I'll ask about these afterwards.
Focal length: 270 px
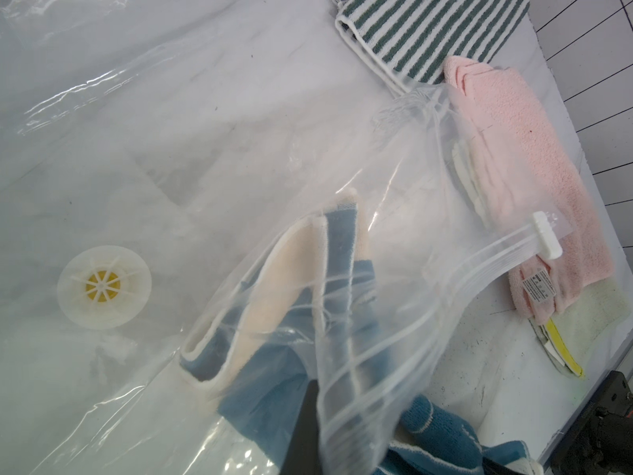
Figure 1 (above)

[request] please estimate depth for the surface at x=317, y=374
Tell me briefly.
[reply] Approximately 10 centimeters.
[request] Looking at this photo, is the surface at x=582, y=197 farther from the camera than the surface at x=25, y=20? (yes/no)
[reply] Yes
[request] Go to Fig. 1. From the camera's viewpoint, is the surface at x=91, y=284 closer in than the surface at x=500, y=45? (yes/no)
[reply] Yes
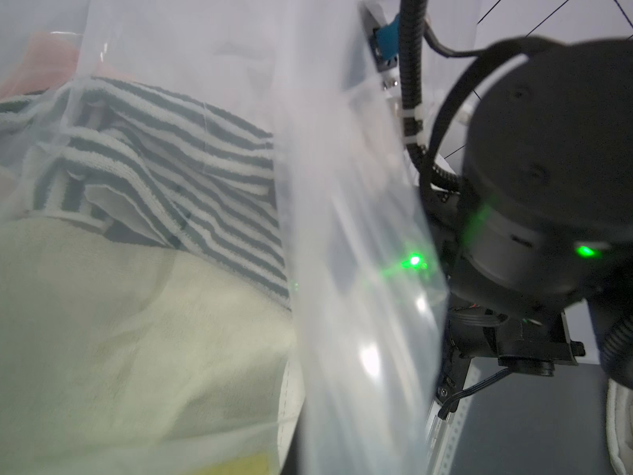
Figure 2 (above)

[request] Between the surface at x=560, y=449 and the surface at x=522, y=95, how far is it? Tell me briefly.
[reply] Just about 60 centimeters.
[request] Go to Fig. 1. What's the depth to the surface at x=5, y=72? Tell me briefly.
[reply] Around 18 centimeters.
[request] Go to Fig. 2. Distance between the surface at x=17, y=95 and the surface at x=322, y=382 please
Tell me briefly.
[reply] It's about 35 centimeters.
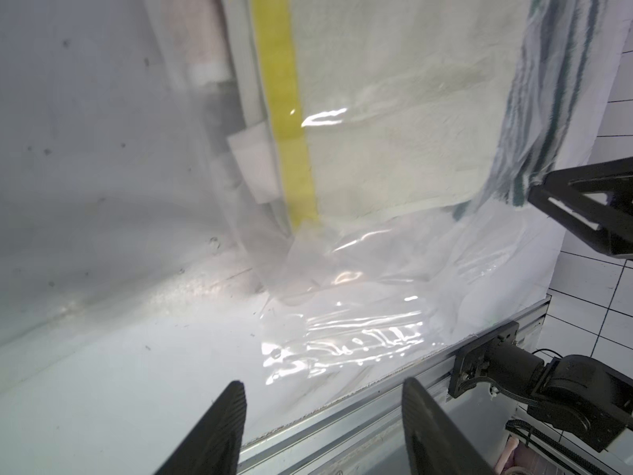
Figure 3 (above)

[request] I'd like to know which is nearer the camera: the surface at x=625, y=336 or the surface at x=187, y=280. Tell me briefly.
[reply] It looks like the surface at x=187, y=280 is nearer.
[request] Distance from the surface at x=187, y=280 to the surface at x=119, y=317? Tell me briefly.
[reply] It's about 3 centimeters.
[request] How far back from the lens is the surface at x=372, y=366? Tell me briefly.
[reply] About 26 centimeters.
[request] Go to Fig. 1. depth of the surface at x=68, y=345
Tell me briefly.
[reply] The depth is 17 centimeters.
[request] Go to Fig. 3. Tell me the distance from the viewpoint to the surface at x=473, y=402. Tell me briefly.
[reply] The surface at x=473, y=402 sits about 44 centimeters away.
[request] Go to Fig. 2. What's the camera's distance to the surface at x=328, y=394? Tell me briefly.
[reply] Estimated at 8 centimeters.
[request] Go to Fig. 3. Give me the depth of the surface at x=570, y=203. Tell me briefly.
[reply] Maybe 20 centimeters.
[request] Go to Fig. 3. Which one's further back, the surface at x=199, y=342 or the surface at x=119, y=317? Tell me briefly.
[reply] The surface at x=199, y=342 is more distant.
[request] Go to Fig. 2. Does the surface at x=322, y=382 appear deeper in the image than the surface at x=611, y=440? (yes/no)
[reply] No
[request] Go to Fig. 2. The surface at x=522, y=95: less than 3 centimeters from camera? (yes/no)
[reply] No
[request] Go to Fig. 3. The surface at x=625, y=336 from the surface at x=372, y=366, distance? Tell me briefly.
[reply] Looks like 59 centimeters.
